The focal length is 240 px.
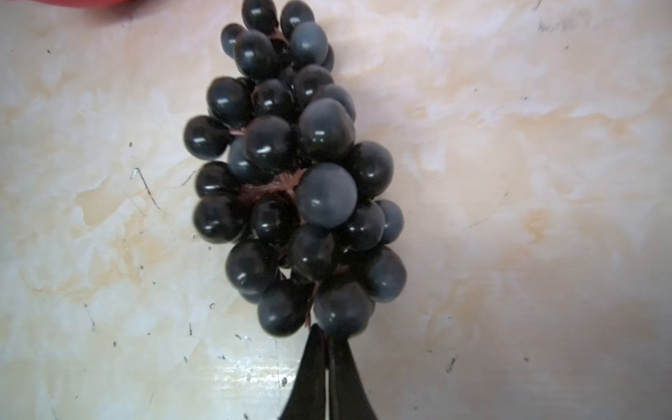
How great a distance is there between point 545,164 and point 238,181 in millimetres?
149

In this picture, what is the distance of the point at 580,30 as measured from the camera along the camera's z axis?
12.8 cm

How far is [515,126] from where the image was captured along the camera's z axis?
0.411 ft

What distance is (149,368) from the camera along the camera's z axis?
0.441 ft

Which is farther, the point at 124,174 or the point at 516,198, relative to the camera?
the point at 124,174

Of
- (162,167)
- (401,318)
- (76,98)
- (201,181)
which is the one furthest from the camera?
(76,98)

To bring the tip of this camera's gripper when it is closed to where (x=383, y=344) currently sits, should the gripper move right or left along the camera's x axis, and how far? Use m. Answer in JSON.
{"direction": "right", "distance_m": 0.027}

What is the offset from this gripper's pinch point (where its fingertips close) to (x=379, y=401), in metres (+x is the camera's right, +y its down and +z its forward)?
(0.024, 0.038, 0.017)

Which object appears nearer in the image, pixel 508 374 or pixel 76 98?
pixel 508 374

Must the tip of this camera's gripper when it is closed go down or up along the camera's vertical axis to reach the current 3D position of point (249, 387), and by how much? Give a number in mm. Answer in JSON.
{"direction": "down", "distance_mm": 40}

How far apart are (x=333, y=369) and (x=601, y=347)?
123 millimetres

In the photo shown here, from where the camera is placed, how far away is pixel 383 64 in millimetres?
145

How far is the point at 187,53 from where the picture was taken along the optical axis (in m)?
0.173

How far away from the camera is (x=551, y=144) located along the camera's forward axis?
121 mm

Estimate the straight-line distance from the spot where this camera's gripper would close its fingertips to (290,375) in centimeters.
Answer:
4.6

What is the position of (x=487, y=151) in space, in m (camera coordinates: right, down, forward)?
(0.085, -0.025, 0.125)

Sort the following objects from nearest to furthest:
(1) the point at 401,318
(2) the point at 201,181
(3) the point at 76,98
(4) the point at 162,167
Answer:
1. (2) the point at 201,181
2. (1) the point at 401,318
3. (4) the point at 162,167
4. (3) the point at 76,98

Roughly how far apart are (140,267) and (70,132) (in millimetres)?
121

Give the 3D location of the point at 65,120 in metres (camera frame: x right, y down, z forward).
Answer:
(-0.202, -0.059, 0.181)

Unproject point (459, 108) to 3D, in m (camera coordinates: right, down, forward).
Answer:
(0.074, -0.049, 0.132)

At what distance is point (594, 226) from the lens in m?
0.111

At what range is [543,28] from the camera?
0.433ft

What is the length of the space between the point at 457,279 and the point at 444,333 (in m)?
0.025

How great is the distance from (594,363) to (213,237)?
0.551 feet

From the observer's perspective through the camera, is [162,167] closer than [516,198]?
No

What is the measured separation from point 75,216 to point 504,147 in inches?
10.76

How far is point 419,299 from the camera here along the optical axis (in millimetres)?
118
